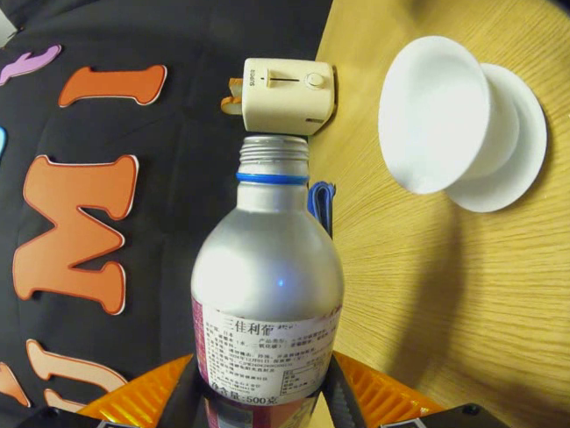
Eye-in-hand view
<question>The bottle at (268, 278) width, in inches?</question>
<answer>I'd say 2.1 inches.</answer>
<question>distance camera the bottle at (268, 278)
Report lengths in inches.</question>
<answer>It's about 3.4 inches away.</answer>
